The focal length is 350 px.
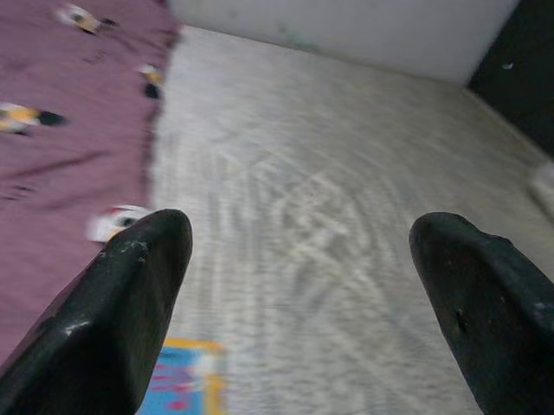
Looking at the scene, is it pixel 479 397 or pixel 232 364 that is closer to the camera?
pixel 479 397

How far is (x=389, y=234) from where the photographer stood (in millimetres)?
649

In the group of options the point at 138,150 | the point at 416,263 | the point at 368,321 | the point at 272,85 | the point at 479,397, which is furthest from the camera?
the point at 272,85

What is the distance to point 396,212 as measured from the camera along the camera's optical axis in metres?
0.708

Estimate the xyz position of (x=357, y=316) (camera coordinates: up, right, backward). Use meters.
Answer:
(-0.153, 0.109, -0.497)

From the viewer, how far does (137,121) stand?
670 millimetres

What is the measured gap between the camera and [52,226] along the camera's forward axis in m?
0.452

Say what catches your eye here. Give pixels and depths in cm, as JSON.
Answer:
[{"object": "book", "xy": [186, 379], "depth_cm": 36.8}]

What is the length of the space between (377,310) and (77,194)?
1.520 feet

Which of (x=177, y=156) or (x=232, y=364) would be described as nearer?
(x=232, y=364)

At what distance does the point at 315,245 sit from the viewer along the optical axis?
1.910ft

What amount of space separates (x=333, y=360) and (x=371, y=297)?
12.6 cm

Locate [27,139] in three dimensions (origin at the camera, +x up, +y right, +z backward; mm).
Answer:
(110, -404, -557)

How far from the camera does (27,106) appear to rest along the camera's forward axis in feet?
2.040

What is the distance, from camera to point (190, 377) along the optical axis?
37.2cm

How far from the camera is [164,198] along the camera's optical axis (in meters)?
0.572

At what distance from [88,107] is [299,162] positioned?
1.396 ft

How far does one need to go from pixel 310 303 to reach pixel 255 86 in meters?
0.688
